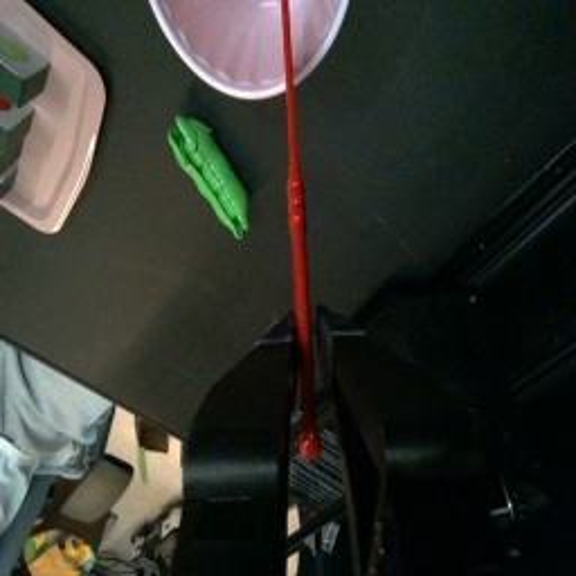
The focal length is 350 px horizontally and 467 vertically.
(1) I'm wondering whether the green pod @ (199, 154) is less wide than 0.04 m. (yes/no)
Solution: Yes
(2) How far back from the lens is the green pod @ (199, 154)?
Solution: Approximately 283 mm
